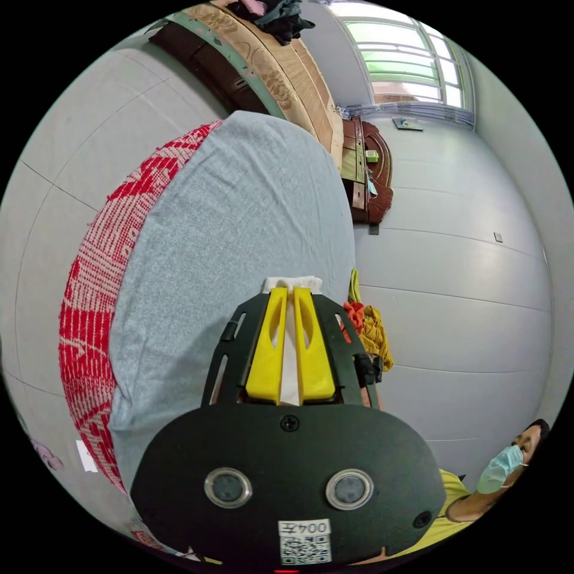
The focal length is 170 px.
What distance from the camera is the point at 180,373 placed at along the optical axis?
0.163 meters

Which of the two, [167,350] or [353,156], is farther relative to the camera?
[353,156]

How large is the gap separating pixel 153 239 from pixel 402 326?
6.300 feet

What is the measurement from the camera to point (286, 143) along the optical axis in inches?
11.67

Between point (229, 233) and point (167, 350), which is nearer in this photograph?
point (167, 350)

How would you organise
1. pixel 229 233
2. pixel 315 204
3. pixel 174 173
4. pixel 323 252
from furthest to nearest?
1. pixel 323 252
2. pixel 315 204
3. pixel 229 233
4. pixel 174 173

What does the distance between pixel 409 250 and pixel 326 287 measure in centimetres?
164.5

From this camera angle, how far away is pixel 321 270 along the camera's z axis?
0.592m

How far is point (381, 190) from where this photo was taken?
1833 millimetres

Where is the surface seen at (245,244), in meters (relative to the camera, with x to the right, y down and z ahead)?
(-0.068, -0.075, 0.248)

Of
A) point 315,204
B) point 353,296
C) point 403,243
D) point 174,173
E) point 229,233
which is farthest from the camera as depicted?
point 403,243

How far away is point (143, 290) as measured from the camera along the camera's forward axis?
125 millimetres

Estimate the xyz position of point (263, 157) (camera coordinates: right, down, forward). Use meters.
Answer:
(-0.047, -0.245, 0.245)

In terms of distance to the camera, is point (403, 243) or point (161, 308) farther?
point (403, 243)

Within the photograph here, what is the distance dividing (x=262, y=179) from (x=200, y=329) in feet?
0.850

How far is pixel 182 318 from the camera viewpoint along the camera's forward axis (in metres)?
0.167

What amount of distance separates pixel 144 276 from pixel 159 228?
50 mm

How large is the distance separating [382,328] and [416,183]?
2.248 m

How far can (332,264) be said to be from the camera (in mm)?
732

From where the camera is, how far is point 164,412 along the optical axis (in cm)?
13.5

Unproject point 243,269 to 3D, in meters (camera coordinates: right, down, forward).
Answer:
(-0.072, -0.037, 0.250)

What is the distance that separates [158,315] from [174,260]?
0.060m

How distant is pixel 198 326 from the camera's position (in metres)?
0.188
